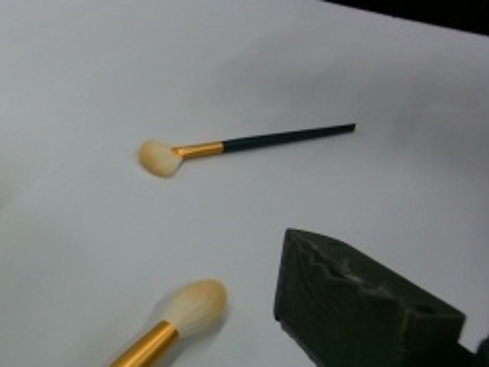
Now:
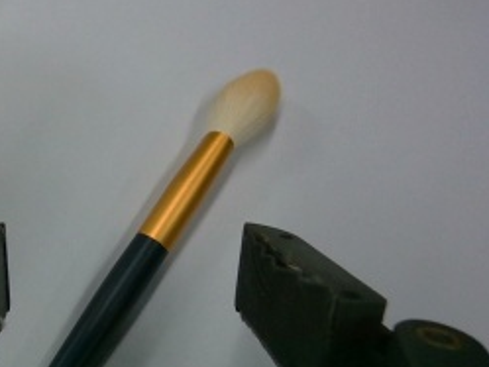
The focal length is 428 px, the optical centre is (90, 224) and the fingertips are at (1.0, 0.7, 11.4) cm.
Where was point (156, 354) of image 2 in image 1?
out of view
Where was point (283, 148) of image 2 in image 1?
[225, 347]
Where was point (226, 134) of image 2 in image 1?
[174, 325]
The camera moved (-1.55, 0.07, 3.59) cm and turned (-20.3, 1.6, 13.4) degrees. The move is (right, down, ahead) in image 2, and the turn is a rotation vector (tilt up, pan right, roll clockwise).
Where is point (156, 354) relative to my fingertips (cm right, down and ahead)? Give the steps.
Match in image 1: out of view, so can't triangulate
Depth by eye ~ 13.4 cm
Right of the camera = (x - centre x) * depth / focal length = (156 - 90) * 13.4 / 428 = 2.1 cm
Down from the camera = (y - centre y) * depth / focal length = (354 - 224) * 13.4 / 428 = 4.1 cm
From the fingertips = (right, down, depth) - fingertips = (2.1, 4.1, 13.4) - (1.0, 0.7, 11.4) = (1.1, 3.4, 2.0) cm
Between the fingers? no
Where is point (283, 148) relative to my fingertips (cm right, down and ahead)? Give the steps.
Match in image 1: (225, 347)
Lens distortion: small
With the camera's turn undone = (225, 347) rotated by (20.3, -1.6, -13.4) degrees = (215, 161)
Parallax in x = 215 - 283 = -68 px
Pixels from centre = 215 - 90 = 125 px
Depth = (focal length * move right - pixels from centre * move ahead) / parallax = (428 * (-1.55) - 125 * 3.59) / (-68) = (-663.4 - 448.75) / (-68) = -1112.15 / (-68) = 16.4 cm
Right of the camera = (x - centre x) * depth / focal length = (283 - 90) * 16.4 / 428 = 7.4 cm
Down from the camera = (y - centre y) * depth / focal length = (148 - 224) * 16.4 / 428 = -2.9 cm
From the fingertips = (right, down, depth) - fingertips = (7.4, -2.9, 16.4) - (1.0, 0.7, 11.4) = (6.4, -3.6, 5.0) cm
Between the fingers? no
